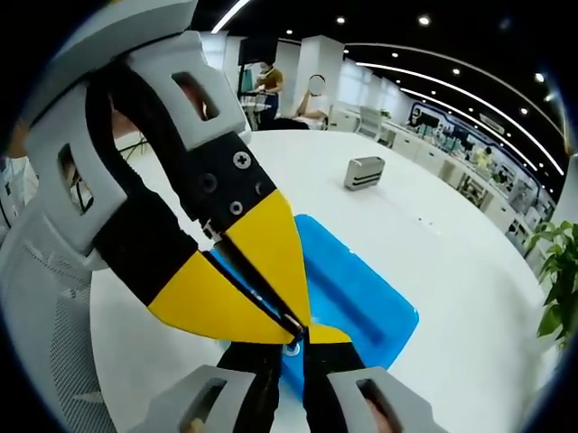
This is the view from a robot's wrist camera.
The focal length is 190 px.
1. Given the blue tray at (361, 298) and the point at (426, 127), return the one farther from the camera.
point at (426, 127)
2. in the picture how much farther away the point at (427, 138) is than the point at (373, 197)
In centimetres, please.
243.4
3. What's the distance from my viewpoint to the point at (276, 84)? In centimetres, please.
212.3
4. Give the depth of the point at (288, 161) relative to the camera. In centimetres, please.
48.4
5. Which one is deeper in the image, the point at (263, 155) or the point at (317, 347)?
point at (263, 155)
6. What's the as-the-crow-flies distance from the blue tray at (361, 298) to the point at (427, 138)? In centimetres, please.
422.4
